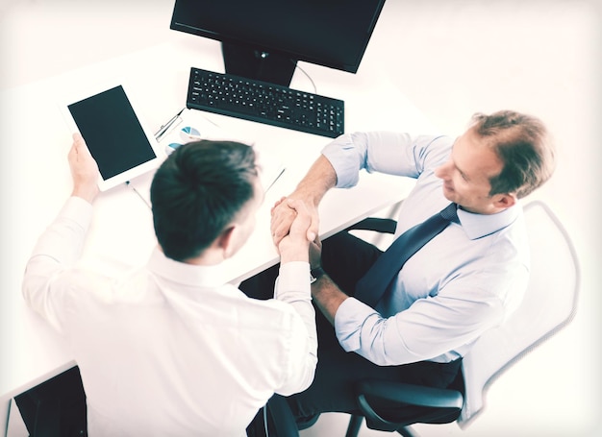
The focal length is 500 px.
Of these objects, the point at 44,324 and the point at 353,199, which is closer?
the point at 44,324

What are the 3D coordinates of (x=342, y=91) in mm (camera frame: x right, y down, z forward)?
(143, -435, 1699)

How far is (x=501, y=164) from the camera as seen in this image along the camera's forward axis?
1.15 m

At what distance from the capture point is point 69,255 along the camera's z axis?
1128 mm

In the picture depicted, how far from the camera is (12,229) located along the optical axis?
1.21 metres

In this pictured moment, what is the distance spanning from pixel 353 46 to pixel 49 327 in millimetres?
1159

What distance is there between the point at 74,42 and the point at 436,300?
6.83 ft

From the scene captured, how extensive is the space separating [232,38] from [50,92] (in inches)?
21.7

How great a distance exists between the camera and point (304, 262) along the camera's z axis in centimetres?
125

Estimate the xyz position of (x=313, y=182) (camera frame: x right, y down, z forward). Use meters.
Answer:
(0.04, -0.10, 1.41)

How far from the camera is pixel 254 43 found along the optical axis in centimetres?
154

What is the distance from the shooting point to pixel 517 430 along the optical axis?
2.13 metres

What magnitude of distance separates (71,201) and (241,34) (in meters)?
0.72

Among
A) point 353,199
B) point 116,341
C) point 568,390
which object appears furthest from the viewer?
point 568,390

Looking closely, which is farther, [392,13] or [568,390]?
[392,13]

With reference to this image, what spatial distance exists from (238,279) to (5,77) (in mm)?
1723

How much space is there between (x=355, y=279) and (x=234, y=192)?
0.89m

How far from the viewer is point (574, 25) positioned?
3.17m

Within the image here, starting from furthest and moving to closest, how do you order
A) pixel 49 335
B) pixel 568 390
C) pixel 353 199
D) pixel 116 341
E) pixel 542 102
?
1. pixel 542 102
2. pixel 568 390
3. pixel 353 199
4. pixel 49 335
5. pixel 116 341

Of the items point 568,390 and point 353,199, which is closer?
point 353,199

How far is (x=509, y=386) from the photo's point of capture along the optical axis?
2.22 metres

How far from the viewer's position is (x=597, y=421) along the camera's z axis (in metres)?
2.21

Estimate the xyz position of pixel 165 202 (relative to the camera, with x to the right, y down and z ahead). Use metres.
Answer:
(-0.23, -0.03, 0.86)
